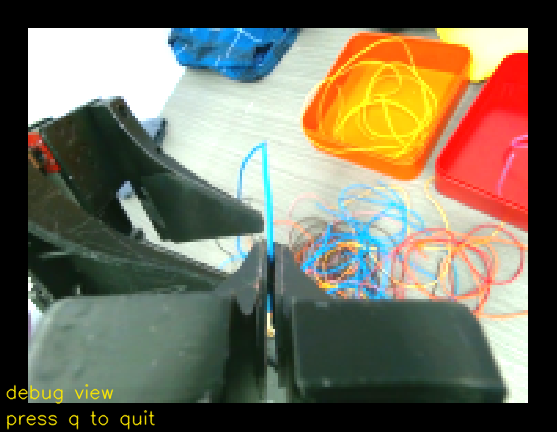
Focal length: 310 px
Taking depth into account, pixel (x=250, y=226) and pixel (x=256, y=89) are 47.4 cm apart.
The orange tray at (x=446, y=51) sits 41.8 cm from the camera.
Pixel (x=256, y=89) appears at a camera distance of 60.5 cm.
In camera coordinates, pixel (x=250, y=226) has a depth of 20.7 cm.
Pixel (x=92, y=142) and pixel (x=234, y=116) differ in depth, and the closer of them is pixel (x=92, y=142).
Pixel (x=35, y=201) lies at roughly 11.2 cm from the camera.
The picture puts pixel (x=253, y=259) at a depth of 11.8 cm.
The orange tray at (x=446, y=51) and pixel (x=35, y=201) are 49.6 cm apart.
